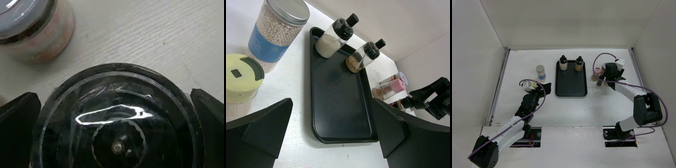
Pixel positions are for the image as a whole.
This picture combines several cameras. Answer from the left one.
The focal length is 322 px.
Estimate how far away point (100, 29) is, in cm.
25.7
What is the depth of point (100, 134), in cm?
11.4
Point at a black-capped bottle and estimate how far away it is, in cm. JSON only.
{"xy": [116, 160], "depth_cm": 11.3}
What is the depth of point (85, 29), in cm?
25.7
